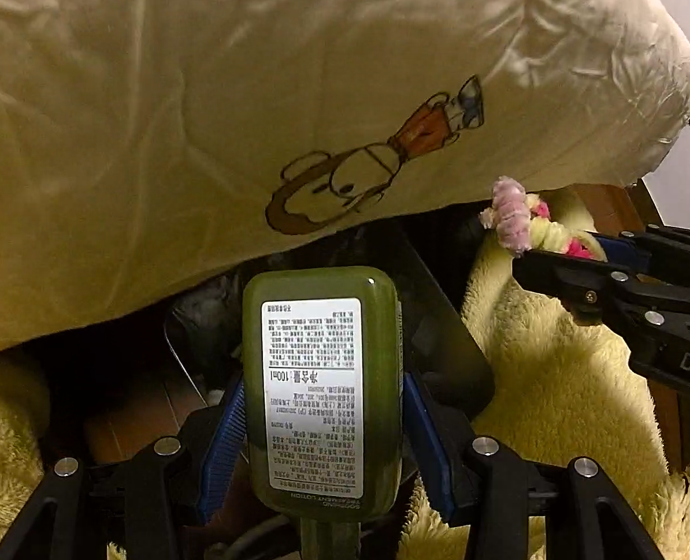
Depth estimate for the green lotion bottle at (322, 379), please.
9.7 cm
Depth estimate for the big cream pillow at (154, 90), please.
7.5 cm
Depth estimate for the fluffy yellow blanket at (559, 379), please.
22.4 cm
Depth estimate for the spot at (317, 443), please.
9.4 cm
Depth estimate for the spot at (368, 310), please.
9.8 cm
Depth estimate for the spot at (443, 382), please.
26.5 cm
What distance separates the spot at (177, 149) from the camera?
9.8 cm
